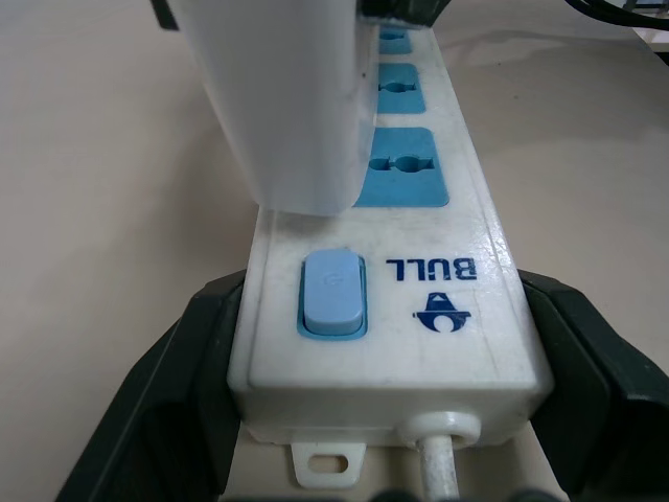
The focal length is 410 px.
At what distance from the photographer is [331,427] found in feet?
0.261

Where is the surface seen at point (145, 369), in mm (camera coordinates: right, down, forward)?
(-30, 19, 66)

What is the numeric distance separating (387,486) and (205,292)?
54 mm

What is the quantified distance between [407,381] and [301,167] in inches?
1.54

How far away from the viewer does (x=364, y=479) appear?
0.084 metres

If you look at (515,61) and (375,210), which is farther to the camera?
(515,61)

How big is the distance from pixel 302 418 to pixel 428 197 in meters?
0.053

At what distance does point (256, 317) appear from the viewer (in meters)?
0.076

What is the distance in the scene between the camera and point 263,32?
0.050 metres

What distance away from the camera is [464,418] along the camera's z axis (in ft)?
0.224

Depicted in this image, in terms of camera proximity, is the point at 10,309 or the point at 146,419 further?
the point at 10,309

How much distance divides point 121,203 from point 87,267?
1.04 inches

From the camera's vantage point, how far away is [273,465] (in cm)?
8.6

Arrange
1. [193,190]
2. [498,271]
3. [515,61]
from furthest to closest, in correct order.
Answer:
[515,61] > [193,190] > [498,271]

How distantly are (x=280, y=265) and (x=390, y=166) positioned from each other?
0.120 ft

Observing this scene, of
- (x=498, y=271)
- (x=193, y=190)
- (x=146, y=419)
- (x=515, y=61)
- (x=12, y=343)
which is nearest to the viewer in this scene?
(x=146, y=419)

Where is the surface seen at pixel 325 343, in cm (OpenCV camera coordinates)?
(-0.2, 1.6, 7.2)

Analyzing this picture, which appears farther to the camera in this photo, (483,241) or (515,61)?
(515,61)

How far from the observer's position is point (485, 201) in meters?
0.090

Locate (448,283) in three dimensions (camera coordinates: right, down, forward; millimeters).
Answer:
(21, 6, 75)

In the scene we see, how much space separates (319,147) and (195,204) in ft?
0.268

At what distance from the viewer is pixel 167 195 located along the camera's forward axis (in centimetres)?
13.6

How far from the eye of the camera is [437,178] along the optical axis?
0.311 feet
